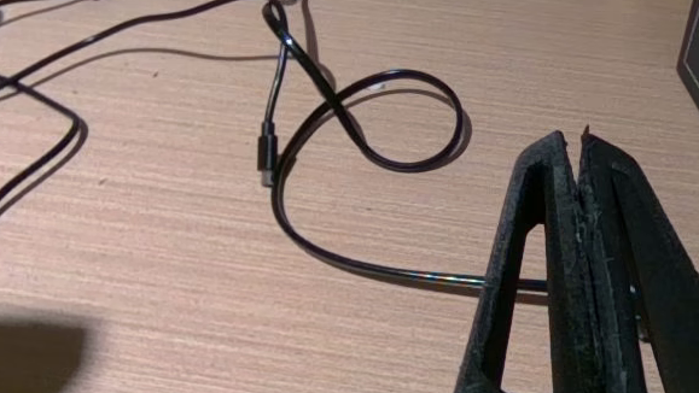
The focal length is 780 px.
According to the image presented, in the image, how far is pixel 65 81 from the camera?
1.406ft

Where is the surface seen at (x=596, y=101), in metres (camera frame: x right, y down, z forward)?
(0.123, -0.048, 0.375)

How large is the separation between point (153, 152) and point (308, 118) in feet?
0.231

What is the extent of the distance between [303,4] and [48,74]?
0.449ft

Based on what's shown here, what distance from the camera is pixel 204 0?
0.477 meters

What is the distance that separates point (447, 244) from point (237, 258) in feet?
0.275

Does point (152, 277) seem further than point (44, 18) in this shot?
No

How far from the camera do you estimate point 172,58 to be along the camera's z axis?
43.5 centimetres

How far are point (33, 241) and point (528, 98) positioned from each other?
227 mm

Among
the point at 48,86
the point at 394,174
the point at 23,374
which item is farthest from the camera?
the point at 48,86

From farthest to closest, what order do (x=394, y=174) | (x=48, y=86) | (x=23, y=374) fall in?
1. (x=48, y=86)
2. (x=394, y=174)
3. (x=23, y=374)

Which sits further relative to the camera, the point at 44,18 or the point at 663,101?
the point at 44,18

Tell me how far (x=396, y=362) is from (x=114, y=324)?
106mm

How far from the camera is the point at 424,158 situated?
35.7 centimetres

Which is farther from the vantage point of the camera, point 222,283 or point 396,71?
point 396,71

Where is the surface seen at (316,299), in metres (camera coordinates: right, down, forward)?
(-0.011, 0.039, 0.306)

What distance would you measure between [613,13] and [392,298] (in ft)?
0.778

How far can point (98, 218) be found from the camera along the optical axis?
352 millimetres

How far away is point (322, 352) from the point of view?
11.33 inches

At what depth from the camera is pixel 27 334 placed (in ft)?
1.020

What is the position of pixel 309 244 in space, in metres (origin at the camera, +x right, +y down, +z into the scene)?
(-0.015, 0.019, 0.327)

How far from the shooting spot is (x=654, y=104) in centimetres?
36.9

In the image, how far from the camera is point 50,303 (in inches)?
12.61
